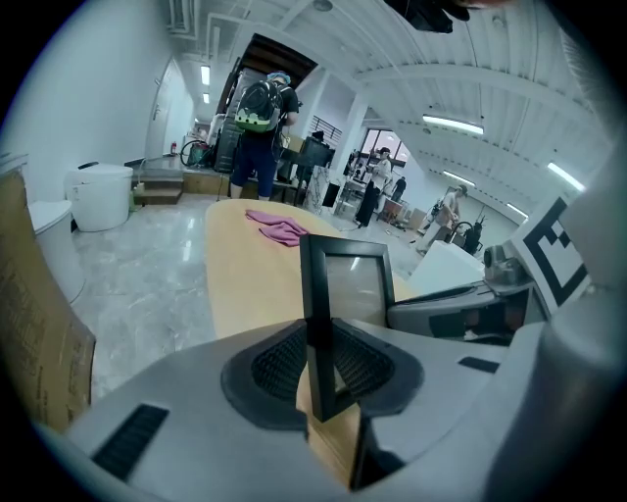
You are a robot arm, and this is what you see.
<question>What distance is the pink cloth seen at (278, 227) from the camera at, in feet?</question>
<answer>1.4</answer>
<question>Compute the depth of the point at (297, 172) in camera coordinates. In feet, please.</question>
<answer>8.0</answer>
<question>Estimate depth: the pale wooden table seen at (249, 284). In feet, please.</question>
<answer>0.7</answer>
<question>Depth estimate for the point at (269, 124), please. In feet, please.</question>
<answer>3.0</answer>
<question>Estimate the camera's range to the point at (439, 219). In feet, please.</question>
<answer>7.3</answer>
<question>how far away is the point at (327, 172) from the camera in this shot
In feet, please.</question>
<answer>7.2</answer>
